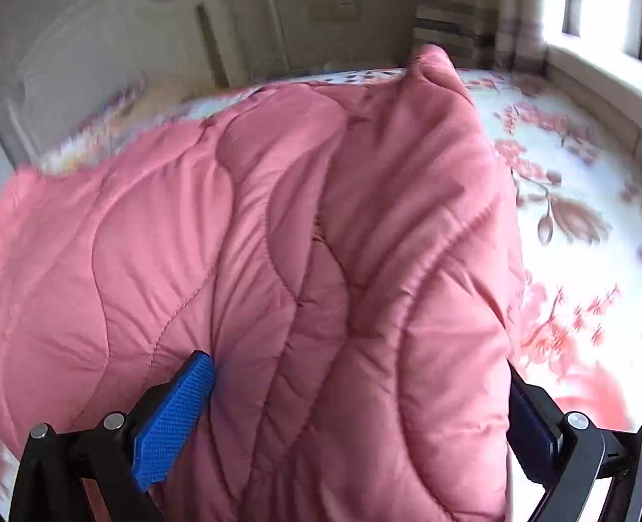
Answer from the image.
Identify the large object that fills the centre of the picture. It is a pink quilted comforter.
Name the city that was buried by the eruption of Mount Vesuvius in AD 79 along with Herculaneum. The city was Pompeii.
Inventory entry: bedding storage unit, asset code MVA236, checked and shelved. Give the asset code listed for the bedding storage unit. The asset code is MVA236.
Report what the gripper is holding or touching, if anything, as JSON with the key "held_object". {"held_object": "pink quilted comforter"}
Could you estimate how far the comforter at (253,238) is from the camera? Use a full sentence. The depth of the comforter at (253,238) is 12.5 centimetres.
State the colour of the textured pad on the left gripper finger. Bright blue
